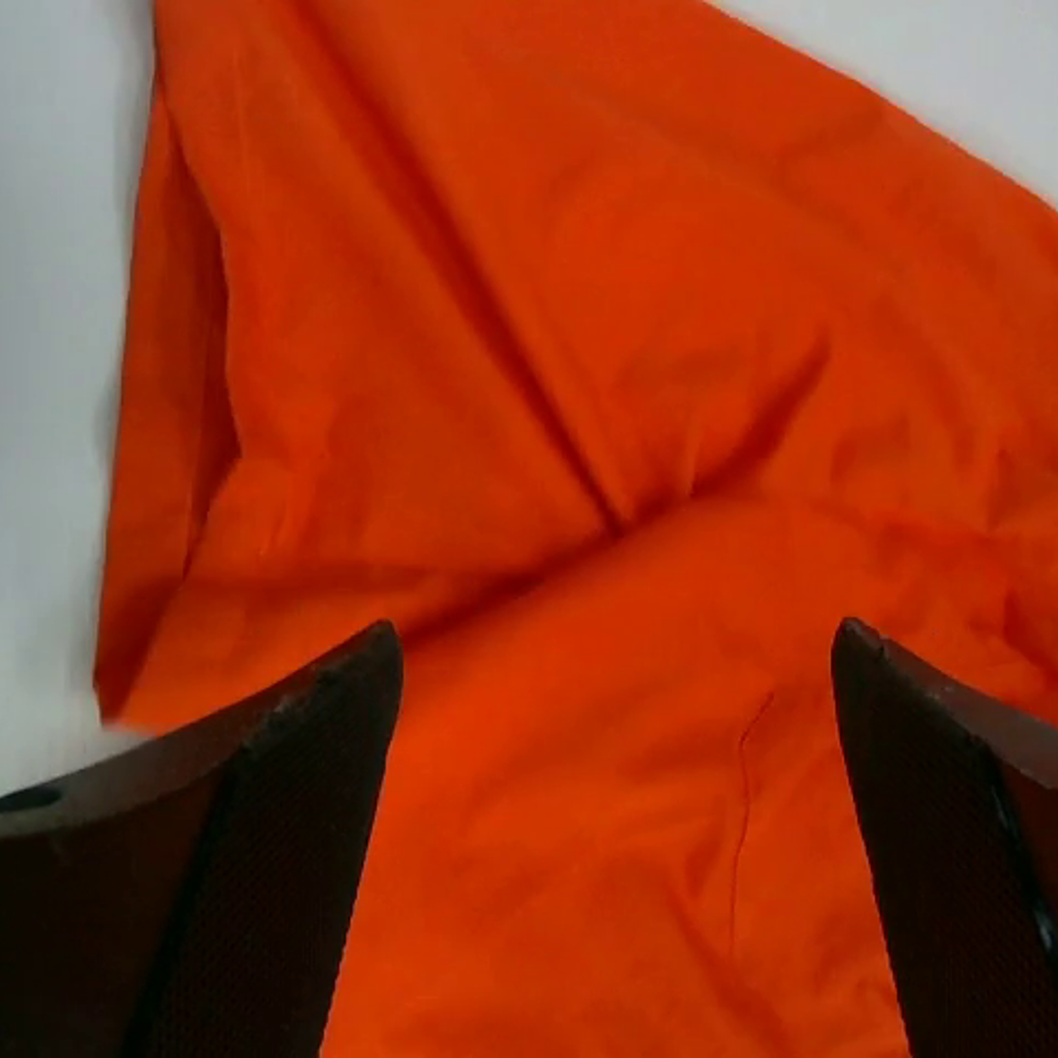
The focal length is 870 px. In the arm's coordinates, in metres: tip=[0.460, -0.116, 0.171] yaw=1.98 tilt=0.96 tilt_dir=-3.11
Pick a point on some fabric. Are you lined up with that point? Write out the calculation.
Fabric: at (574, 340)
Spot straight below the gripper: (395, 570)
Error right in the image ≈ 0.062 m
Error up in the image ≈ 0.079 m
Image right, in the arm's axes = (cos(yaw), sin(yaw)) = (cos(1.98), sin(1.98)) = (-0.398, 0.917)
Image up, in the arm's axes = (-sin(yaw), cos(yaw)) = (-0.917, -0.398)
Move = error right * image right + error up * image up = 0.062 * (-0.398, 0.917) + 0.079 * (-0.917, -0.398) = (-0.097, 0.025) m
Goal = tip + move = (0.460, -0.116) + (-0.097, 0.025) = (0.363, -0.091) m
Distance to move = sqrt((-0.097)^2 + 0.025^2) = 0.100 m
Lined up (within 0.02 m)? 0.100 >= 0.02, so no
